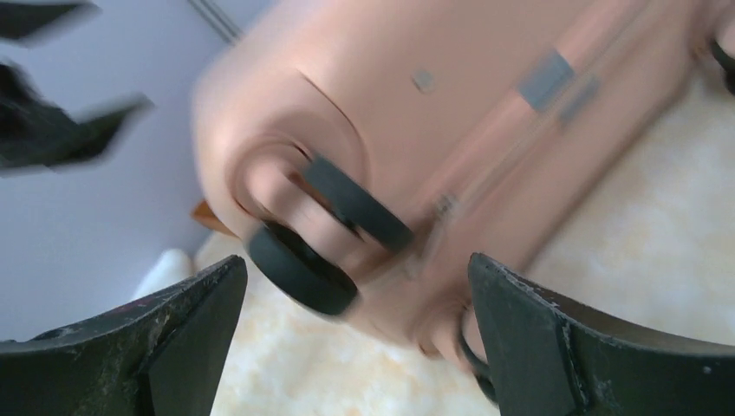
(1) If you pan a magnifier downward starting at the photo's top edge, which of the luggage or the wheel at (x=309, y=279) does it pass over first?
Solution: The luggage
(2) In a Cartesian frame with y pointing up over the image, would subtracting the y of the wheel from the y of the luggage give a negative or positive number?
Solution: Positive
